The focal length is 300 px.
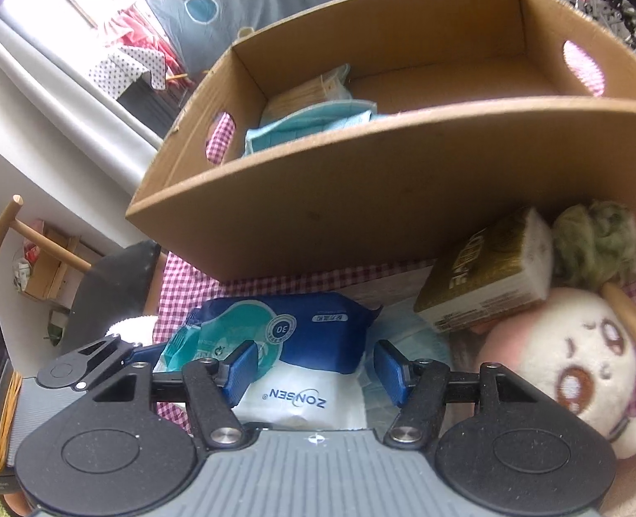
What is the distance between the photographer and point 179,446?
0.05 metres

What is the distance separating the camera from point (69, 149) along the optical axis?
789mm

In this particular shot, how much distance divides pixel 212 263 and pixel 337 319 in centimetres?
13.2

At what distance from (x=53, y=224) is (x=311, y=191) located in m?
1.34

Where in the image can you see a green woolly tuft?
(595, 243)

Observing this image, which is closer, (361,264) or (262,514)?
(262,514)

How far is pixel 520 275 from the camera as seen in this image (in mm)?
103

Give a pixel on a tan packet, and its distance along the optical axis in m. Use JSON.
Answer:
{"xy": [311, 91], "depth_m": 0.337}

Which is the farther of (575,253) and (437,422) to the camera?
(575,253)

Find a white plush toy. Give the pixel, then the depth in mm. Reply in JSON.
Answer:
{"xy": [566, 354], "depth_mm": 86}

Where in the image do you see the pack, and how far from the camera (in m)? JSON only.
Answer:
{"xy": [286, 342], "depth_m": 0.143}

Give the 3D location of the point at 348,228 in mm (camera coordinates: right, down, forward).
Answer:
(18, -18, 183)

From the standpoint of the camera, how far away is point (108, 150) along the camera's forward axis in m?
0.86

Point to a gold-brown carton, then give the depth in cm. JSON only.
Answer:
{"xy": [484, 280], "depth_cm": 12.2}

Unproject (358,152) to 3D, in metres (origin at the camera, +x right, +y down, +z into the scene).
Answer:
(0.018, -0.047, 0.132)

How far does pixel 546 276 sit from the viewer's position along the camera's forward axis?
0.11m

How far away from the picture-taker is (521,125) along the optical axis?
101mm

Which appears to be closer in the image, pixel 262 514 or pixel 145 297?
pixel 262 514

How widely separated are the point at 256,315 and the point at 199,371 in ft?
0.25

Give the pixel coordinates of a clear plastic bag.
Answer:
(405, 342)

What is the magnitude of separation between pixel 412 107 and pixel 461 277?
22.2 cm

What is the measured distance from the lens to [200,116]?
259 mm

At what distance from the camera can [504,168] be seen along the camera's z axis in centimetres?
12.3
